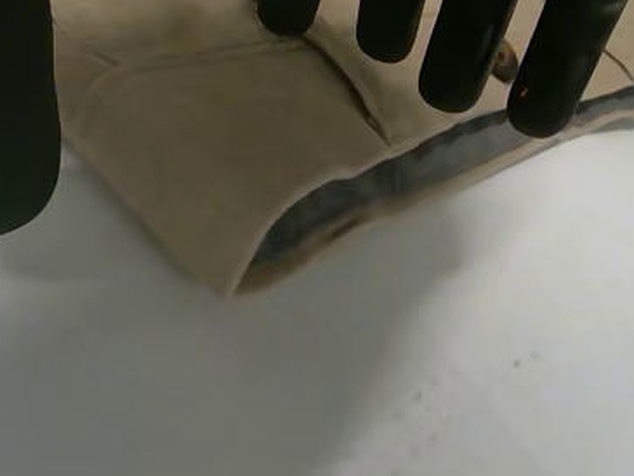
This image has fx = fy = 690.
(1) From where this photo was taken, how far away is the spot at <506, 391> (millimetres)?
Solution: Approximately 152 millimetres.
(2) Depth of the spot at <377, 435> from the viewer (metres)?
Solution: The depth is 0.129 metres.
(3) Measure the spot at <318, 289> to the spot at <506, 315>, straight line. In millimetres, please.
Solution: Roughly 52 millimetres in a straight line.
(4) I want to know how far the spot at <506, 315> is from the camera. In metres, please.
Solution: Depth: 0.168 metres.
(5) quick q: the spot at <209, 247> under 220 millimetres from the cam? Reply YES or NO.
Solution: YES
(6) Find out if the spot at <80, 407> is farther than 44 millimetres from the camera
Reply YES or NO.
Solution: YES
